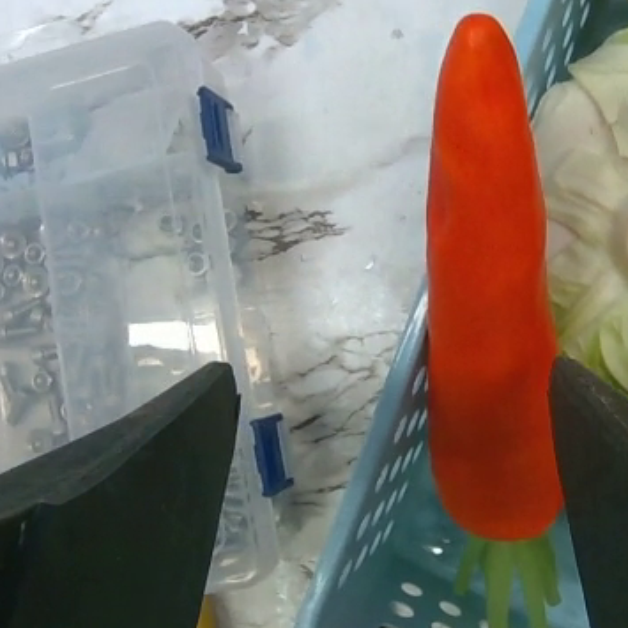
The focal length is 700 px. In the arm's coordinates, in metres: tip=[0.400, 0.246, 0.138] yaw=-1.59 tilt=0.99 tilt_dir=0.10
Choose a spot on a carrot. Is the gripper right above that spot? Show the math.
Carrot: pixel (494, 345)
Where the gripper would land: (422, 375)
Error right in the image ≈ 0.020 m
Error up in the image ≈ 0.006 m
Image right, in the arm's axes = (cos(yaw), sin(yaw)) = (cos(-1.59), sin(-1.59)) = (-0.019, -1.000)
Image up, in the arm's axes = (-sin(yaw), cos(yaw)) = (1.000, -0.019)
Move = error right × image right + error up × image up = 0.020 × (-0.019, -1.000) + 0.006 × (1.000, -0.019) = (0.006, -0.020) m
Target = tip + move = (0.400, 0.246) + (0.006, -0.020) = (0.406, 0.226) m
Length of the move = √(0.006² + (-0.020)²) = 0.021 m
Lined up (within 0.02 m)? 0.021 ≥ 0.02, so no
